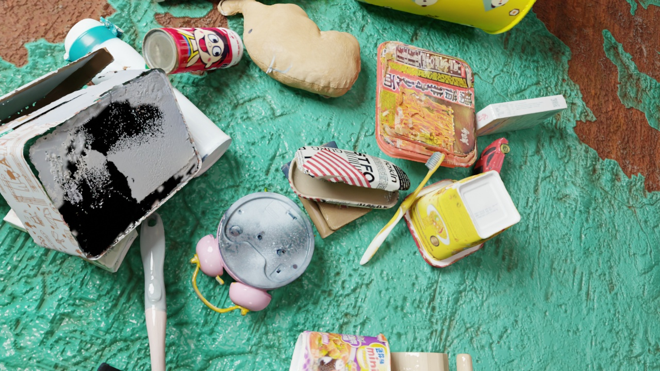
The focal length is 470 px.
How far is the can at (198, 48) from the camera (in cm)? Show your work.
Edge pixels: (142, 50), (243, 50)
Physical span: about 12.9 cm
Apparent span = 243 - 142 = 101 px
Distance = focal length * physical span / apparent span = 470 * 12.9 / 101 = 60.0 cm
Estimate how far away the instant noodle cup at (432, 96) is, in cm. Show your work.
Edge pixels: (422, 48), (422, 162)
Physical span: about 17.2 cm
Apparent span = 162 - 48 = 114 px
Distance = focal length * physical span / apparent span = 470 * 17.2 / 114 = 70.9 cm
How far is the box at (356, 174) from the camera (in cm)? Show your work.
Edge pixels: (288, 168), (410, 186)
Physical span: about 16.3 cm
Apparent span = sqrt((410 - 288)^2 + (186 - 168)^2) = 123 px
Distance = focal length * physical span / apparent span = 470 * 16.3 / 123 = 62.3 cm
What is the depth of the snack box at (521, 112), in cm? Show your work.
Edge pixels: (475, 121), (567, 107)
Physical span: about 15.0 cm
Apparent span = sqrt((567 - 475)^2 + (121 - 107)^2) = 93 px
Distance = focal length * physical span / apparent span = 470 * 15.0 / 93 = 75.8 cm
